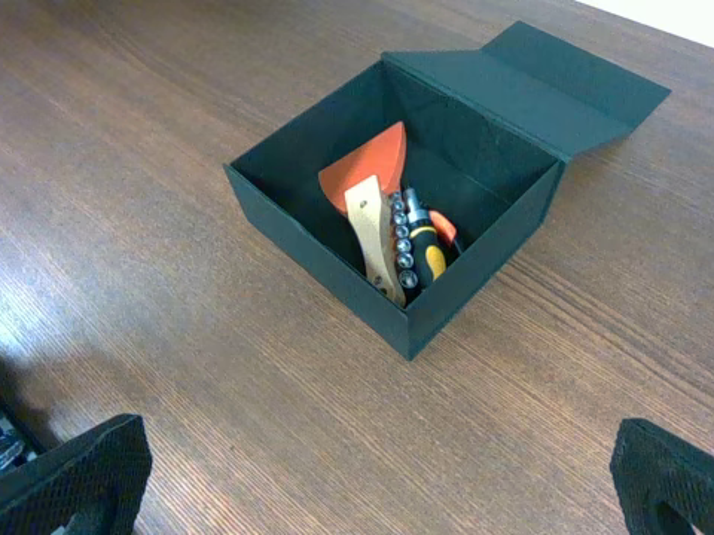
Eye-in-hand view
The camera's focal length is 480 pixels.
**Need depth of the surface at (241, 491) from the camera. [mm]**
338 millimetres from the camera.

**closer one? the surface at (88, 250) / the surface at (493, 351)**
It looks like the surface at (493, 351) is nearer.

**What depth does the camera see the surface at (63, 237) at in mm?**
It's about 471 millimetres away.

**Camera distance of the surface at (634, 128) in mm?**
Approximately 483 millimetres.

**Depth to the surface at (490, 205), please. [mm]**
It's roughly 444 millimetres from the lens.

